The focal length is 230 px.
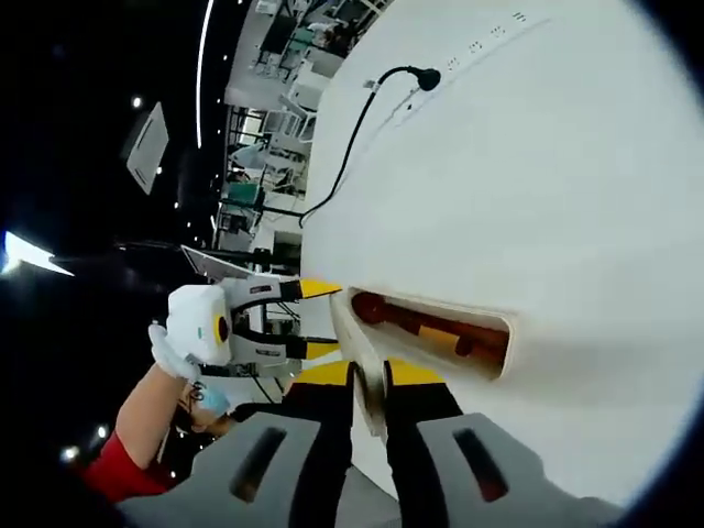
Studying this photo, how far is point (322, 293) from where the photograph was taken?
9.87 inches

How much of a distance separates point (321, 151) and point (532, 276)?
2.134ft

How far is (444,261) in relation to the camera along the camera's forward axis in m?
0.219

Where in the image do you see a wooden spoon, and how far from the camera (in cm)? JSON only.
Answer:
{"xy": [380, 312], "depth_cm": 27.8}

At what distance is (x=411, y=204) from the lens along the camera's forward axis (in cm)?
27.1

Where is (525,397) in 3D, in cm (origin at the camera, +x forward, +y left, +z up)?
(12.2, -12.3, -10.9)

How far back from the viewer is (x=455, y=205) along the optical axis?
0.213 metres

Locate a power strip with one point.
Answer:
(490,37)

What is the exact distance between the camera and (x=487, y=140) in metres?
0.180

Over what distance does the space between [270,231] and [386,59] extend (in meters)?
1.818

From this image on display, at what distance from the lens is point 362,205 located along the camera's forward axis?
1.240 ft

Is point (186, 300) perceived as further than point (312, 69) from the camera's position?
No

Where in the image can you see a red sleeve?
(116, 477)

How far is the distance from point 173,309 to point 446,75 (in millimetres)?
406

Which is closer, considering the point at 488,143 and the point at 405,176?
the point at 488,143

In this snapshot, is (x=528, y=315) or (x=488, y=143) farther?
(x=488, y=143)

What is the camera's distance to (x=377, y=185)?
343 millimetres

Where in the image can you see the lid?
(356, 340)

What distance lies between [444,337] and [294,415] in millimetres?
156

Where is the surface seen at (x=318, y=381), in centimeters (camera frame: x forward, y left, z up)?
(8.8, 2.0, -5.3)

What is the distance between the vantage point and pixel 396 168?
1.005ft
